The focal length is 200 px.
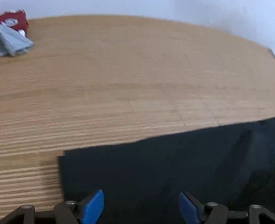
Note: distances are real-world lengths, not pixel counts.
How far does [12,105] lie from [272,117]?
48.8 cm

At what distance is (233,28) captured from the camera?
87.0cm

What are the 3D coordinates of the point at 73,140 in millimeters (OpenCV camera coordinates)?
(-79, 33, 240)

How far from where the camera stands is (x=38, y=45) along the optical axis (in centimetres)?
44.5

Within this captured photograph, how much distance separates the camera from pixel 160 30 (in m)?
0.64

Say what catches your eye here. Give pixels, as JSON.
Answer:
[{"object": "dark garment", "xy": [171, 164]}]

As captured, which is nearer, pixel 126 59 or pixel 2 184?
pixel 2 184

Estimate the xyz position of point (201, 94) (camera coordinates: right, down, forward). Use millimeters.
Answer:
(121, -34, 372)

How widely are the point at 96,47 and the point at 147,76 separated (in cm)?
16.1

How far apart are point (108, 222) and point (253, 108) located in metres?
0.37

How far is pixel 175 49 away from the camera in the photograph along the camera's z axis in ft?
1.73

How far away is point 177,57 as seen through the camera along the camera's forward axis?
0.49 m

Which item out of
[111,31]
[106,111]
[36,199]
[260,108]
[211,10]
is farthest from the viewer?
[211,10]

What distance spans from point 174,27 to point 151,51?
29.1 cm

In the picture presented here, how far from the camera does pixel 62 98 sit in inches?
11.72

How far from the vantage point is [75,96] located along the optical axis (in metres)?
0.31

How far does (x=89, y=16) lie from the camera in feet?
2.17

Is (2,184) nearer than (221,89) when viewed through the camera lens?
Yes
